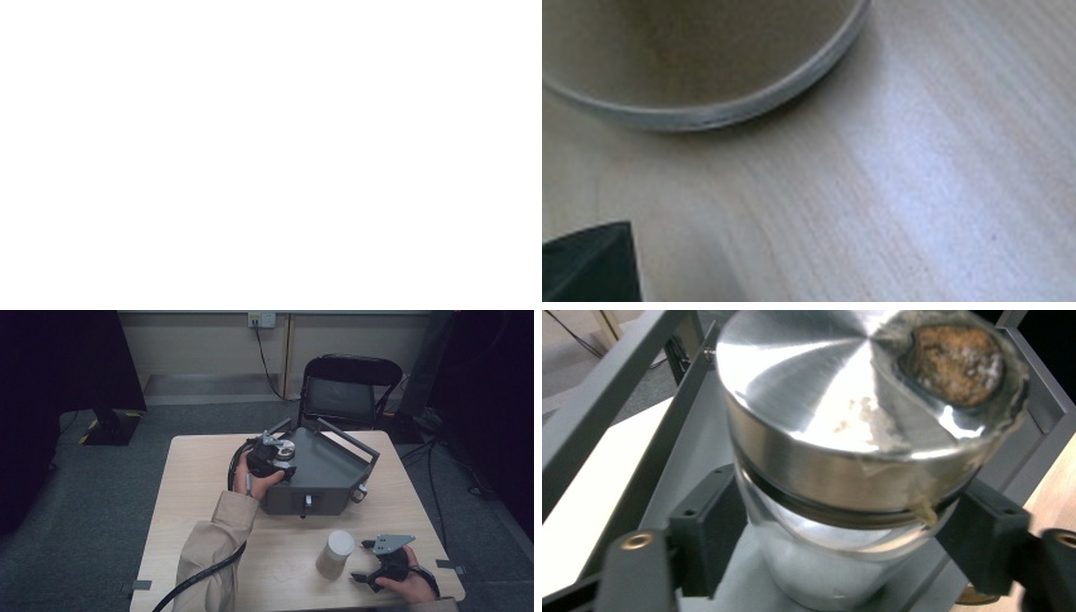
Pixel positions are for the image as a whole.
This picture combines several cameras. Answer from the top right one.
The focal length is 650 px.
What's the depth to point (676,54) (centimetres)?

Approximately 13.5 cm

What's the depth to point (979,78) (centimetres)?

Approximately 15.4 cm

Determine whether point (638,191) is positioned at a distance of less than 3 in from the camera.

No

